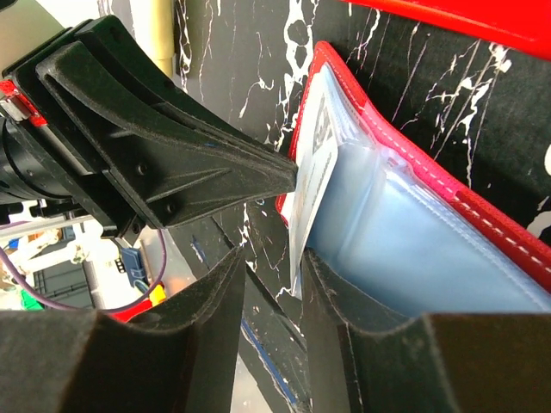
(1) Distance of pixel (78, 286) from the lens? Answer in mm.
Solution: Approximately 2608 mm.
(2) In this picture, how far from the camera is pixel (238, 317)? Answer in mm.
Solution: Approximately 120 mm.
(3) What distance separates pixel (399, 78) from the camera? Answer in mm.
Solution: Approximately 124 mm.
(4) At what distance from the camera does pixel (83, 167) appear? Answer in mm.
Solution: Approximately 155 mm.
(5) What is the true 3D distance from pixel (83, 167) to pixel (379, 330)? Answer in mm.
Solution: Approximately 148 mm.
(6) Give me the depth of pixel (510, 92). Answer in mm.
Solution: Approximately 95 mm.
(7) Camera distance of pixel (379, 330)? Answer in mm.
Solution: Approximately 64 mm.
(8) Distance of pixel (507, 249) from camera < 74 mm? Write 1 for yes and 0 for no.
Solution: 0
